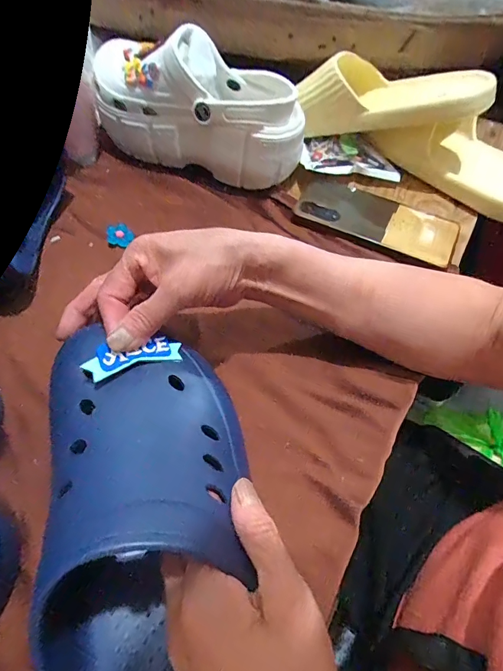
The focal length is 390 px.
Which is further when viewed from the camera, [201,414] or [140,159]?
[140,159]

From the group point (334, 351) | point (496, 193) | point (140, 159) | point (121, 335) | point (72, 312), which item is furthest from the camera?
point (140, 159)

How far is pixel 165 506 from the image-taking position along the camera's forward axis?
18.3 cm

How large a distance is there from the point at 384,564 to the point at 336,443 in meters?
0.157

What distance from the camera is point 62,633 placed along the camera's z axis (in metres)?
0.201

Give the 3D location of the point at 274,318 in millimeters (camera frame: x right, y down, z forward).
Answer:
(22, -16, 365)

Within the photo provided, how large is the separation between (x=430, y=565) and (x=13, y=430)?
35.3cm

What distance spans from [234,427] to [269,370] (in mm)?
70

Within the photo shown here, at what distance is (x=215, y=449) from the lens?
0.233 meters

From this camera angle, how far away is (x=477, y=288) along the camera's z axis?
0.291 metres

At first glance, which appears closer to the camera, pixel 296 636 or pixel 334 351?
pixel 296 636

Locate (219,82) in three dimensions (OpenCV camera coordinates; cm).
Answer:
(-3.4, -26.8, 41.3)

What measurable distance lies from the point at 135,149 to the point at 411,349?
14.54 inches

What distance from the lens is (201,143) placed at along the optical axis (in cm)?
40.5

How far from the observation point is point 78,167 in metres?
0.444

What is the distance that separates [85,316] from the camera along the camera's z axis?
0.286 m

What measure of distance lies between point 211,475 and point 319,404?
121 mm

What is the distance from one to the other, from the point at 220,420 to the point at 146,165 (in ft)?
1.084

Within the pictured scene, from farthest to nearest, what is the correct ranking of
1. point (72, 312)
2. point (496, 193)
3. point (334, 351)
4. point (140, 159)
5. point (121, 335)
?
1. point (140, 159)
2. point (496, 193)
3. point (334, 351)
4. point (72, 312)
5. point (121, 335)

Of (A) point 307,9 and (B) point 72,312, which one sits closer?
(B) point 72,312

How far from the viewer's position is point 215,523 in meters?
0.189

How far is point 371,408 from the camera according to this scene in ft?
1.009

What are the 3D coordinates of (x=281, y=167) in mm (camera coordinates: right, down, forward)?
(31, -173, 400)
